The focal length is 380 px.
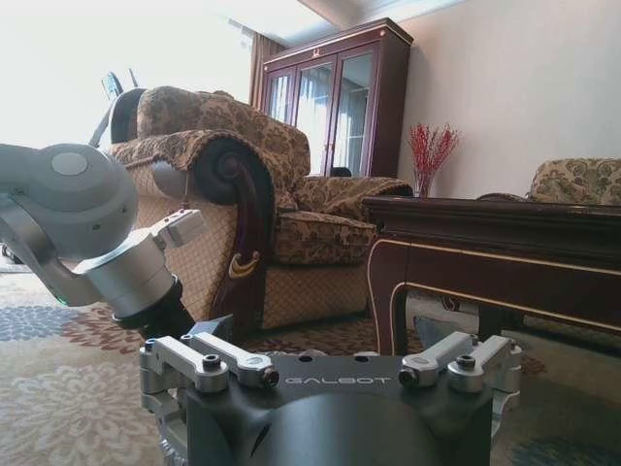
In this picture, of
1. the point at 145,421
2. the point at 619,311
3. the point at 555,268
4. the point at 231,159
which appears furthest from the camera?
the point at 231,159

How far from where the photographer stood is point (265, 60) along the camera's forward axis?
3937mm

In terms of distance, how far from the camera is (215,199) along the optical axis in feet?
3.66

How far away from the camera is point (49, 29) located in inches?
107.31

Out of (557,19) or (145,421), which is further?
(557,19)

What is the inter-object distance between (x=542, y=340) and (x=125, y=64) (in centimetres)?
346.6

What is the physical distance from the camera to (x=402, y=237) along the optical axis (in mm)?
891

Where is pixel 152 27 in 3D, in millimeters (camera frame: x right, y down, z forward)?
(-1295, -1764, 3198)

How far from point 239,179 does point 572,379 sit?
4.161 feet

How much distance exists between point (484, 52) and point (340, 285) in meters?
2.38

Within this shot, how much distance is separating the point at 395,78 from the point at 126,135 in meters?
2.30

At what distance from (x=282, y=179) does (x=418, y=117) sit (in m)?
1.84

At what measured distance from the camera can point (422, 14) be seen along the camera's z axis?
3.23 m

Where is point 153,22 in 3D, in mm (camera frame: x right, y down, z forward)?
(-1287, -1806, 3199)

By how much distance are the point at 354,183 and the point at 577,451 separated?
130.2cm

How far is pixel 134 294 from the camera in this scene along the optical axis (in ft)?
1.08

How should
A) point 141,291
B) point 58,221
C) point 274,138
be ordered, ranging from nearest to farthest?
point 58,221 → point 141,291 → point 274,138

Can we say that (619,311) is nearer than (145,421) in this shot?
Yes

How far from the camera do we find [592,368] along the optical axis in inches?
54.07

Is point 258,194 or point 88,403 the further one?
point 258,194

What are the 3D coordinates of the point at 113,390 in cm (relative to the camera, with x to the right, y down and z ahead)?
(-44.0, 35.5, 86.2)

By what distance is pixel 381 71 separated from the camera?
301.1 centimetres

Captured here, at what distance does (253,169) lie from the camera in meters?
1.16
